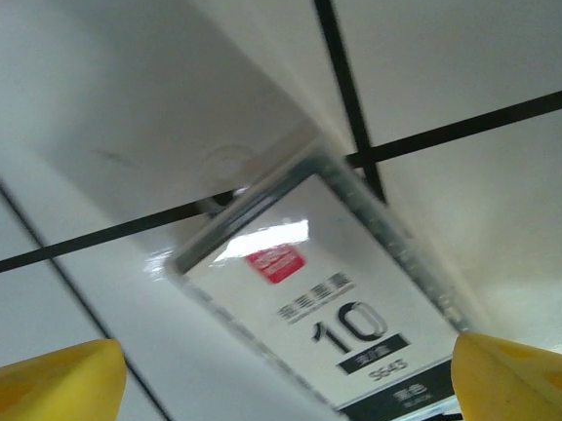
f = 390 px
- How much extra distance from the camera does the packet at <326, 310> have compared with pixel <510, 33>? Round it.
- That's about 2 centimetres.
- Distance of pixel <258, 56> from the lens? Round it.
- I'd estimate 8 centimetres.
- Which is farther from the spot the photo was taken from, pixel <220, 107> or pixel <229, 395>?
- My answer is pixel <229, 395>.
- In this picture, how far from the camera is pixel <501, 186>? Round it.
- I'd say 9 centimetres.
- Depth of pixel <184, 369> from the viewer? Round it.
- 13 centimetres from the camera.
- Check: pixel <533, 143> nearer than 6 centimetres to camera? True or false?
- False
- What is the true 3D distance from the packet at <326, 310> to pixel <229, 395>? Round it.
- Just about 6 centimetres.
